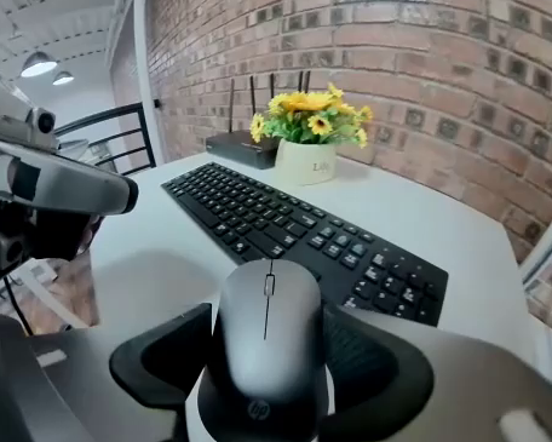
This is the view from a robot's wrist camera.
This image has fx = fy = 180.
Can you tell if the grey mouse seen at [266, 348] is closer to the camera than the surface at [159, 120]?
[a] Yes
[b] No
[a] Yes

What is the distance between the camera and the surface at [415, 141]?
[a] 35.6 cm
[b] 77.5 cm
[a] 35.6 cm

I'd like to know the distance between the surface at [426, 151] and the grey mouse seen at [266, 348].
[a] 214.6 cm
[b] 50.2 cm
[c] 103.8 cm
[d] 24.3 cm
[b] 50.2 cm

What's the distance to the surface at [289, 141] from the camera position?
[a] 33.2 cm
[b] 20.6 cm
[a] 33.2 cm

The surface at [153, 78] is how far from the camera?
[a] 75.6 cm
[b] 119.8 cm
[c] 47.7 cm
[b] 119.8 cm

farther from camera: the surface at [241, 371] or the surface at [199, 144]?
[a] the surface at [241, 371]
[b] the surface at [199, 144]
[b] the surface at [199, 144]

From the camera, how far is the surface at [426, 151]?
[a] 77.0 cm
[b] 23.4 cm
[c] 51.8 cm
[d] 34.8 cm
[d] 34.8 cm

